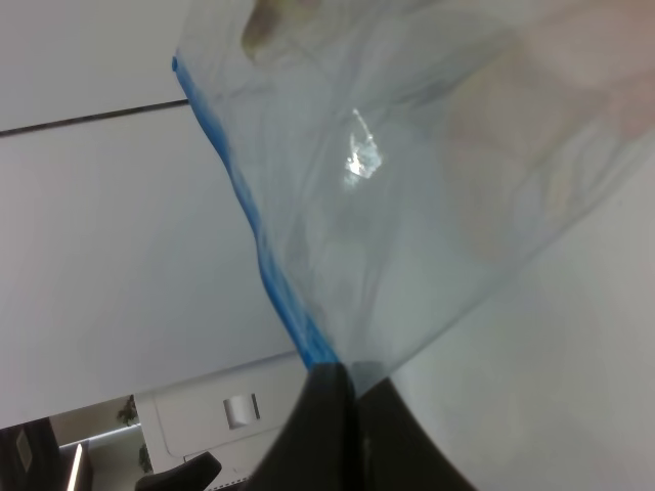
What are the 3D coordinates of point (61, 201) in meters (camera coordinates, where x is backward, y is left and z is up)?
(-0.727, 0.308, 0.057)

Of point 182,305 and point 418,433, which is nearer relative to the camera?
point 418,433

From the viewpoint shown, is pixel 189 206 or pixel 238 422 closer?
pixel 189 206

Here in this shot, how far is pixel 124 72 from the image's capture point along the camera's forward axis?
701mm

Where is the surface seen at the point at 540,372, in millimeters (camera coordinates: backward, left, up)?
(-291, -101, -58)

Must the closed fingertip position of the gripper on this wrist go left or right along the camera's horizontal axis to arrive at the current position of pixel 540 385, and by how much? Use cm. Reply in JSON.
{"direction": "right", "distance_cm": 9.7}

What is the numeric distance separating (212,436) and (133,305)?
57.7 cm

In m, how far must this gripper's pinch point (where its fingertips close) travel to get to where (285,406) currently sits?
1.198

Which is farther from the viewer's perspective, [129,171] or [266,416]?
[266,416]

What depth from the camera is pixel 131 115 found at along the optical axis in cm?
72.0

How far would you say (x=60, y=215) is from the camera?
2.399 feet

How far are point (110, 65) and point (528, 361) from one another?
584mm

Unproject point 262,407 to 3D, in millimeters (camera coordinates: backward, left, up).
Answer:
(-1270, 129, -324)

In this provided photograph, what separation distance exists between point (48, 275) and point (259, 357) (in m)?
0.284

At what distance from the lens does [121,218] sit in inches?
29.40

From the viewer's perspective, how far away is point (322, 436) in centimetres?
8.9

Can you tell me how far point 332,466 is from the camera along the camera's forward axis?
0.269 feet

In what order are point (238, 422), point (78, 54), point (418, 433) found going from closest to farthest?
point (418, 433) → point (78, 54) → point (238, 422)

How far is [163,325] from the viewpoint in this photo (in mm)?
794

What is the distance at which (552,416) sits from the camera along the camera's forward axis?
0.289m

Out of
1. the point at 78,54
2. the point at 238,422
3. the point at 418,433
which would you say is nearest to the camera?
the point at 418,433

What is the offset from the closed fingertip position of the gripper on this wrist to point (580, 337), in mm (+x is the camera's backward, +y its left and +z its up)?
(-148, -105, -7)

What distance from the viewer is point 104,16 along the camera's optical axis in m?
0.683

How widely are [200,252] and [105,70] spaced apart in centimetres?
23.7

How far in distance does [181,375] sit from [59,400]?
0.495 ft

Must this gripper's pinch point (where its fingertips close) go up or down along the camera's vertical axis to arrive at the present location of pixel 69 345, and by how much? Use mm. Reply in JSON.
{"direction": "down", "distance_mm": 88}
